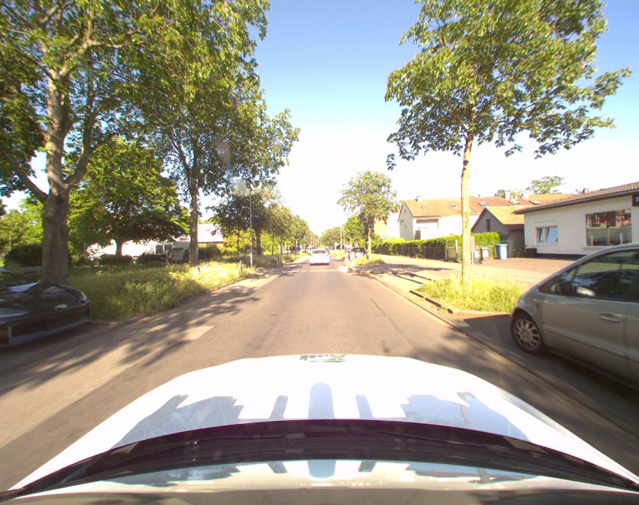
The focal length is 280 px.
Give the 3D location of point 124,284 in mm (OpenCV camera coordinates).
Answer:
(-5288, 853, 7715)

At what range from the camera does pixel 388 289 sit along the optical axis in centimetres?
1035

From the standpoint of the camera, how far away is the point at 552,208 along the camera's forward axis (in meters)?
17.9

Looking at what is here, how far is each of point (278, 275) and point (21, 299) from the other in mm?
12198

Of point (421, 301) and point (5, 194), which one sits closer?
point (421, 301)

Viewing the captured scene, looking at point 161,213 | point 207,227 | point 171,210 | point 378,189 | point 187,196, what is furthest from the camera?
point 207,227

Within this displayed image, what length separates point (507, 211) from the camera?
78.3 ft

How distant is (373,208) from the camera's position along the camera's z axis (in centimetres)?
2229

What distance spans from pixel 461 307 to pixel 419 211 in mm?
40819

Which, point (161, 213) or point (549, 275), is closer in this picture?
point (549, 275)

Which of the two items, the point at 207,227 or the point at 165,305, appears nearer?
the point at 165,305

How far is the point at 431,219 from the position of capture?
149 feet

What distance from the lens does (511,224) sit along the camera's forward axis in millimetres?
22274

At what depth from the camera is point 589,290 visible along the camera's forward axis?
3.12 metres

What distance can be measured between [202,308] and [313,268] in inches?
555

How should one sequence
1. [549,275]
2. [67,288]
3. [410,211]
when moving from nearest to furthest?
[549,275], [67,288], [410,211]

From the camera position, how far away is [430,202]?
47.5 m

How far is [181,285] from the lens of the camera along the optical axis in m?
9.05

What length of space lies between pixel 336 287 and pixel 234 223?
49.5ft

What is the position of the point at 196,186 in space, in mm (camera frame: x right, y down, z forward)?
(-6990, -3683, 16010)

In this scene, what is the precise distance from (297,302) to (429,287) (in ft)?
13.7

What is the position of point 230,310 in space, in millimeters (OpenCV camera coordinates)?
(-2300, 1470, 7360)

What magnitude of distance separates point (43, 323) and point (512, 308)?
774 cm
